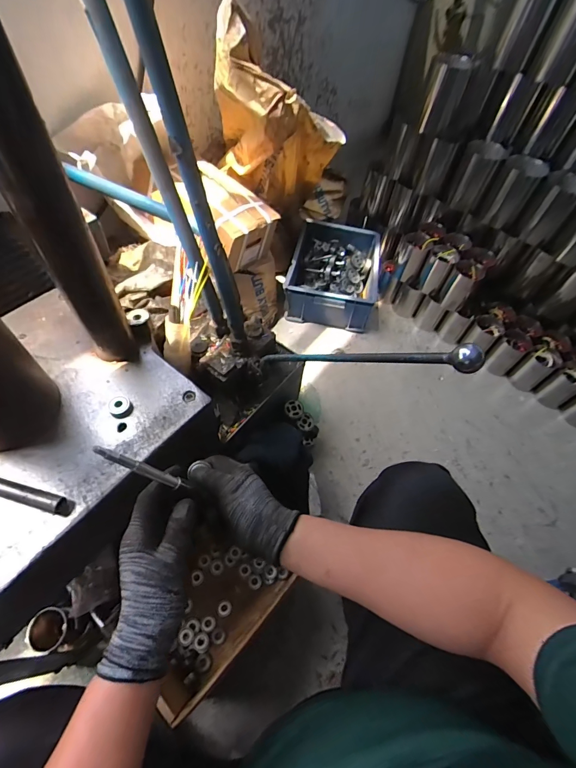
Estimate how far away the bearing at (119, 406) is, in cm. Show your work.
Edges: (108, 408), (133, 408)
Actual span ≈ 3.7 cm
Span in the image = 133 - 108 = 25 px
Focal length ≈ 350 px
Distance from the camera = focal length · actual span / span in the image = 350 · 3.7 / 25 = 51.8 cm
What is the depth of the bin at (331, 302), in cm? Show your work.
Edges: (333, 223), (333, 328)
Actual span ≈ 38.1 cm
Span in the image = 328 - 223 = 105 px
Distance from the camera = focal length · actual span / span in the image = 350 · 38.1 / 105 = 127.0 cm
